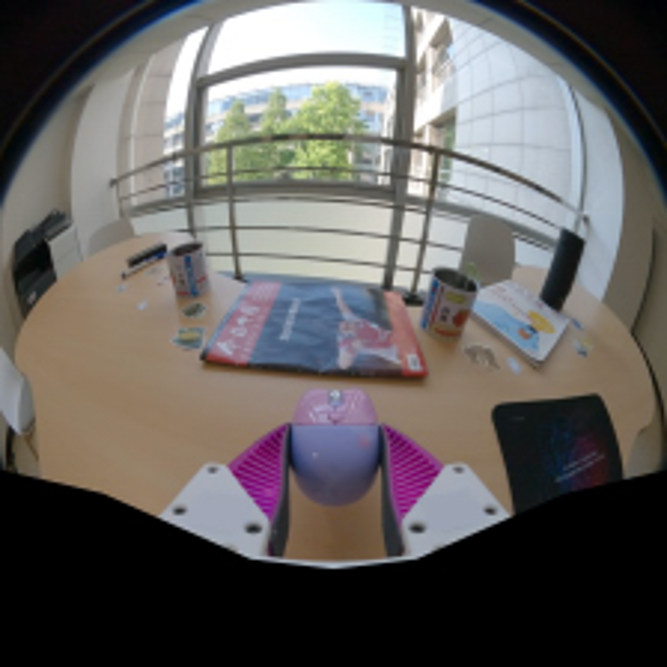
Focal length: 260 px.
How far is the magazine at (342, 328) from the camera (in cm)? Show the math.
Actual size ≈ 27.8 cm
Edges: (219, 325), (413, 331)
Size in the image = √((413 − 219)² + (331 − 325)²) = 194 px
Depth = focal length × actual size ÷ size in the image = 260 × 27.8 ÷ 194 = 37.3 cm
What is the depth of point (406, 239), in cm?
159.2
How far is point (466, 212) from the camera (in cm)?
144.1
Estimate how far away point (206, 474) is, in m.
0.09
